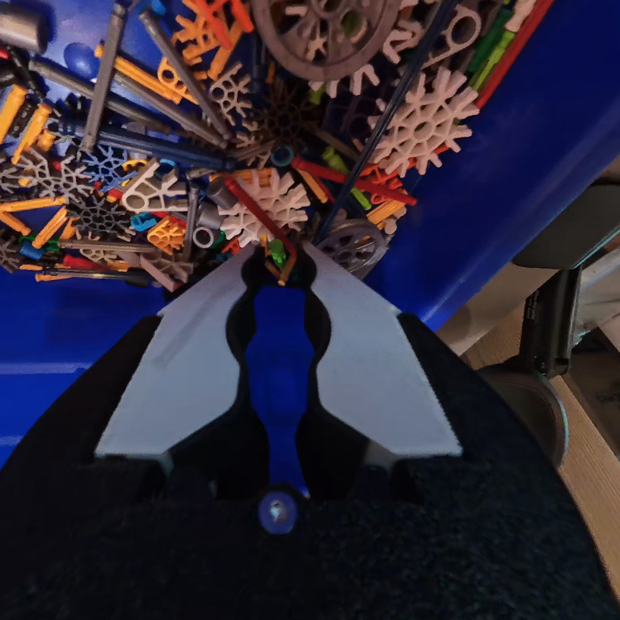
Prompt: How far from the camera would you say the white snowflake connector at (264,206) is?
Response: 0.139 meters

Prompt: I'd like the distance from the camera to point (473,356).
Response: 0.527 meters

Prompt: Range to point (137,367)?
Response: 0.079 meters

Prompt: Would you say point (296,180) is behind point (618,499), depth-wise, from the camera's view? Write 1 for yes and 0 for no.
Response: 0

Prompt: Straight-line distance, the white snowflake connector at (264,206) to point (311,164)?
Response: 0.025 meters

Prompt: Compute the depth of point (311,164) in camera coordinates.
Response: 0.128 meters

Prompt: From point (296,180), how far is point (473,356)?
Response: 0.462 meters

